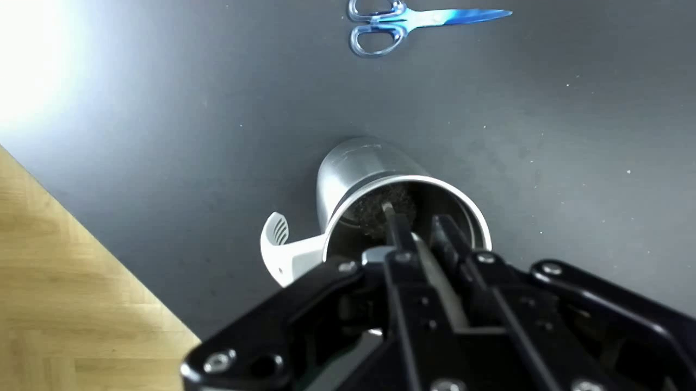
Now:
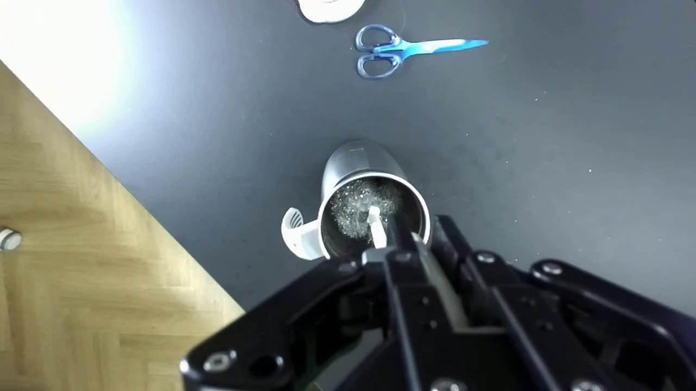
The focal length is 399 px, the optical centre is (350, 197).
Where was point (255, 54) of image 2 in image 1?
[220, 22]
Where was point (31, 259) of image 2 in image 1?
out of view
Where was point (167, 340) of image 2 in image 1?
[130, 364]
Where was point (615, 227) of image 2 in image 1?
[655, 239]
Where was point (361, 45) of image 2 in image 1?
[355, 13]
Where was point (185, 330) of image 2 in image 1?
[151, 353]
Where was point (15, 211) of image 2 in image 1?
out of view
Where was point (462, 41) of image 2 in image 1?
[477, 11]
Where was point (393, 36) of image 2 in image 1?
[396, 2]
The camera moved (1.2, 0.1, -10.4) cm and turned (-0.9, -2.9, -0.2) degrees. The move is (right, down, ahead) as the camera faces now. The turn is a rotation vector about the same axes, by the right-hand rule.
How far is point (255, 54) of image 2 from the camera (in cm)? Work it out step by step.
Same point in image 1: (220, 22)
Lens distortion: small
Corrected for the turn = (220, 22) rotated by (0.9, 2.9, 0.2) degrees = (242, 17)
Shift in y = 17 - 54 = -37 px
Pixels from centre = 17 - 197 = -180 px
Depth = (focal length * move down - pixels from centre * move ahead) / shift = (399 * 0.1 - (-180) * (-10.4)) / (-37) = (39.9 - 1872) / (-37) = -1832.1 / (-37) = 49.5 cm
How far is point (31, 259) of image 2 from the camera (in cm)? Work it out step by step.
Same point in image 1: out of view, so can't triangulate
Depth ≈ 133.6 cm
